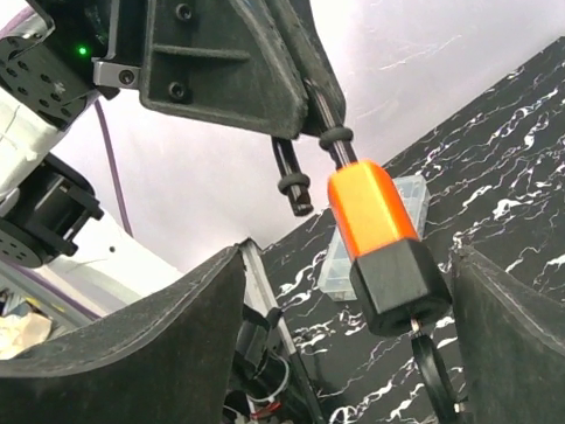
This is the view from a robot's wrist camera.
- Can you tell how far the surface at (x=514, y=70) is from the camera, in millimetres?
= 880
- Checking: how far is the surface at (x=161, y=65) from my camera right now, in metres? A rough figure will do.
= 0.20
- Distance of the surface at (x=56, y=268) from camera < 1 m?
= Yes.
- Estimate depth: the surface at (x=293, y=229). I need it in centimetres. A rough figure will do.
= 94
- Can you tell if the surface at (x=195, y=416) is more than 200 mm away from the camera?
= No.
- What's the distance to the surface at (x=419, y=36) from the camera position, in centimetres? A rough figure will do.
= 84
